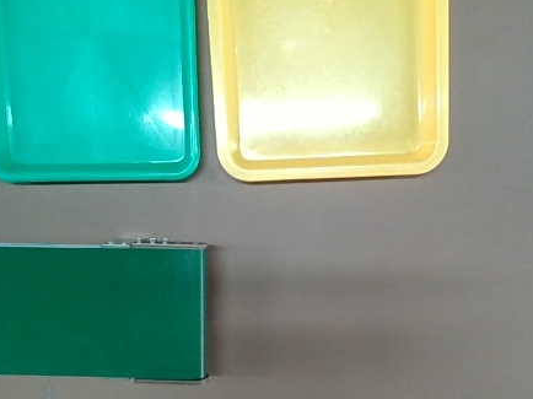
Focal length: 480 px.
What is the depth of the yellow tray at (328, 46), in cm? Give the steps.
Actual size ≈ 26.6 cm
Edges: (213, 69), (447, 69)
Size in pixels = 447 − 213 = 234 px
Distance = focal length × actual size / size in pixels = 480 × 26.6 / 234 = 54.6 cm
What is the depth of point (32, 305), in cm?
52.5
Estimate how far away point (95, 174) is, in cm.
55.4
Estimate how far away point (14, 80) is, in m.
0.557
